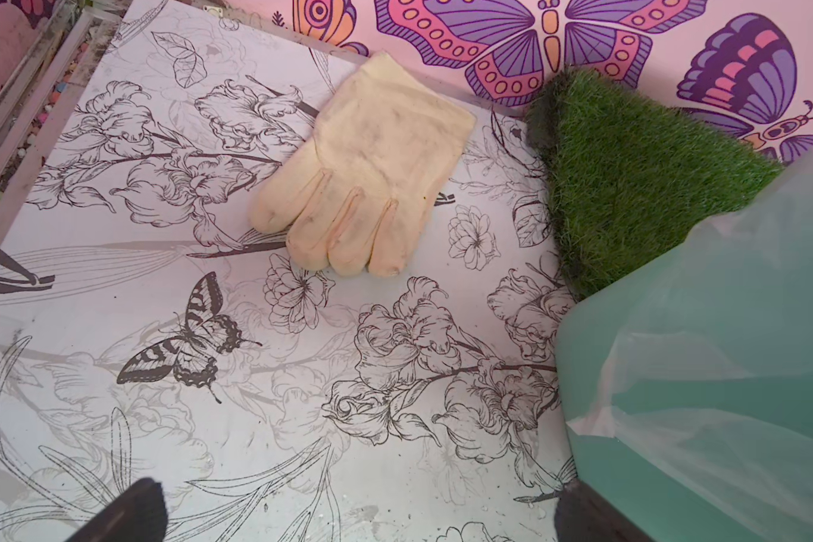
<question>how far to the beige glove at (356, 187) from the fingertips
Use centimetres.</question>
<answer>Roughly 29.2 centimetres.</answer>
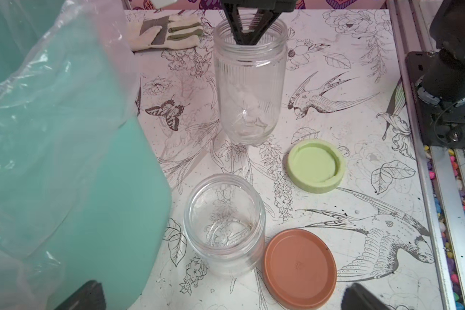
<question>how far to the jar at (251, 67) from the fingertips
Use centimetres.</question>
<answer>Roughly 21.5 centimetres.</answer>
